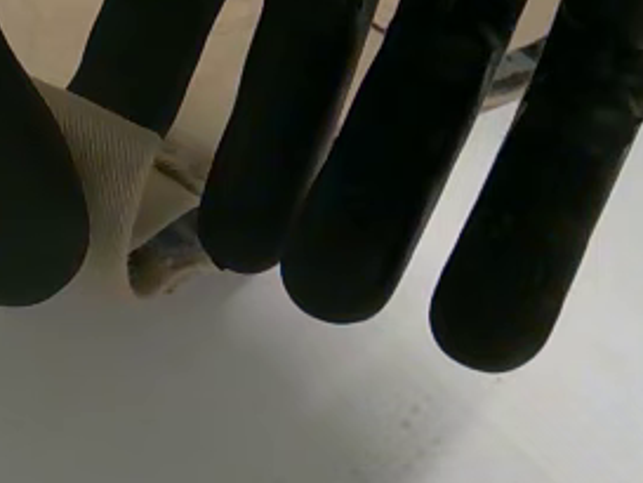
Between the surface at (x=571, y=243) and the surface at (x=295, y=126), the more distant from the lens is the surface at (x=295, y=126).
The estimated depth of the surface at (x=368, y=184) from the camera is 4.9in.
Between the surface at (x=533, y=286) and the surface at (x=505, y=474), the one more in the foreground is the surface at (x=533, y=286).
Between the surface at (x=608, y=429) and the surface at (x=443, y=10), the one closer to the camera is the surface at (x=443, y=10).
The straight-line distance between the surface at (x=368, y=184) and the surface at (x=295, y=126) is 0.8in.
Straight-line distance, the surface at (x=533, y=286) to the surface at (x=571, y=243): 0.3in.
